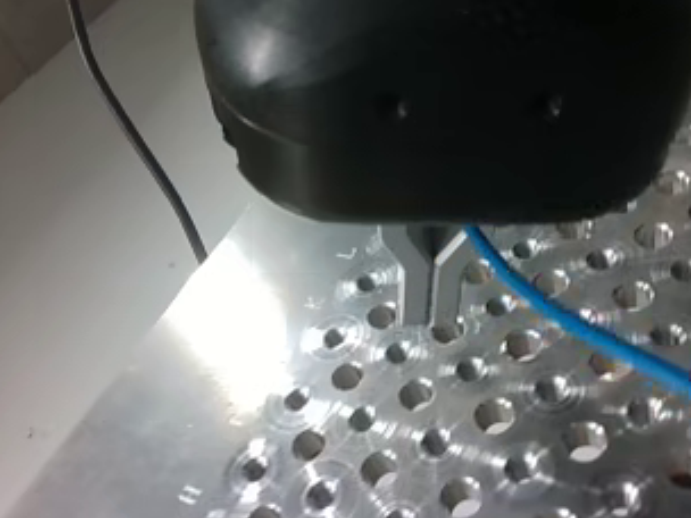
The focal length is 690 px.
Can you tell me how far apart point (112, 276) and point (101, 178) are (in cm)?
38.9

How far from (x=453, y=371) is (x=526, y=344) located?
0.019 m

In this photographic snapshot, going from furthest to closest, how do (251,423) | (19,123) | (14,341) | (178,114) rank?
1. (19,123)
2. (178,114)
3. (14,341)
4. (251,423)

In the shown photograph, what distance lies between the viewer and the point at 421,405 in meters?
0.162

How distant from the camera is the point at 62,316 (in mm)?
1359

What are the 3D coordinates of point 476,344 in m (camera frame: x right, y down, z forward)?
(0.032, 0.021, 0.169)

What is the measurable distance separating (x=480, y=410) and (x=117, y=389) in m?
0.105

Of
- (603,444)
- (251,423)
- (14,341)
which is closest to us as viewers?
(603,444)

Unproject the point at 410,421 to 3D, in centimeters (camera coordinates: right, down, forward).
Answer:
(1.5, 3.8, 16.0)

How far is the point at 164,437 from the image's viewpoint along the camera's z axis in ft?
0.596

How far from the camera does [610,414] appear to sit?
14.4 cm

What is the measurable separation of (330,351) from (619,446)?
0.076 m

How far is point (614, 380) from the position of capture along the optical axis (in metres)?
0.149

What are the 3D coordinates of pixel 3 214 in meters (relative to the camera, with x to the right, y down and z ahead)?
(-0.829, -0.107, 1.730)

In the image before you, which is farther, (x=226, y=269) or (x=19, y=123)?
(x=19, y=123)

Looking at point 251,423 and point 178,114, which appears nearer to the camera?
point 251,423

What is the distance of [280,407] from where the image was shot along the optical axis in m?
0.176

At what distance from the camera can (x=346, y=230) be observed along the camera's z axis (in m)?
0.216

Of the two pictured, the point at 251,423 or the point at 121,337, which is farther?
the point at 121,337

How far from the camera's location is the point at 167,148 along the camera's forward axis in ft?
5.788

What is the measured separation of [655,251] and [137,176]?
159.2 cm

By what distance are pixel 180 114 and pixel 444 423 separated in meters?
1.829

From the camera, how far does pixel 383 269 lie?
0.652ft
